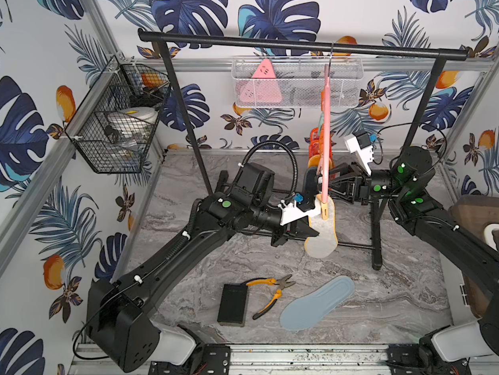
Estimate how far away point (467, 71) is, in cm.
99.5
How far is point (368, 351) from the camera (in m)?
0.790
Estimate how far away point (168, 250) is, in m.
0.473
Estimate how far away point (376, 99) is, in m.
1.082
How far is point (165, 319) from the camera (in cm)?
83.4
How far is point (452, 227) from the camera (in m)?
0.542
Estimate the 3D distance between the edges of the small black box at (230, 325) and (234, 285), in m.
0.104
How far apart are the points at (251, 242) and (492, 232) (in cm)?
68.4
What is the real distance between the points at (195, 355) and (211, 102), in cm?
81.7
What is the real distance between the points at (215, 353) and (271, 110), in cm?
81.7
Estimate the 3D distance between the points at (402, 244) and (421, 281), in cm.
12.8
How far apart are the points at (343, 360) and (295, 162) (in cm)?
54.5
